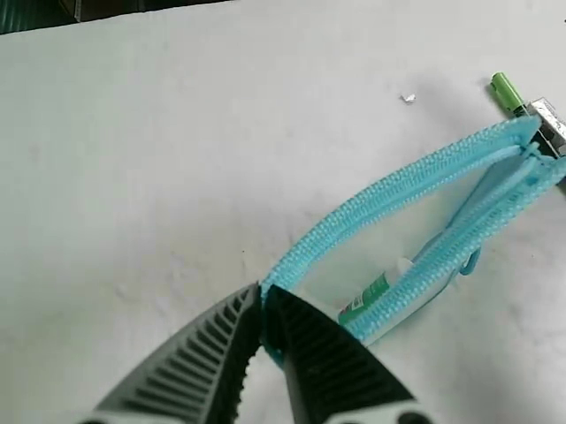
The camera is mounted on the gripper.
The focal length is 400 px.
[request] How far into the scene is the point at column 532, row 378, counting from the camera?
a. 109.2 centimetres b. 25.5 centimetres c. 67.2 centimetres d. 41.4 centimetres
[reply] b
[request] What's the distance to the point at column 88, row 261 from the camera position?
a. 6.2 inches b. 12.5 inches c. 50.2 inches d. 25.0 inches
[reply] b
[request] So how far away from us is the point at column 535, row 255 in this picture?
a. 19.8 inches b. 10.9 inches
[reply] b
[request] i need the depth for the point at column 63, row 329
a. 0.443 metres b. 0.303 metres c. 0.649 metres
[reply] b
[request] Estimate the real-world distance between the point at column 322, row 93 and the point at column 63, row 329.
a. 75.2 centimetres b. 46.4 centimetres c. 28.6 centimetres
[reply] c
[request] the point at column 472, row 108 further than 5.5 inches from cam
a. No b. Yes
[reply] b
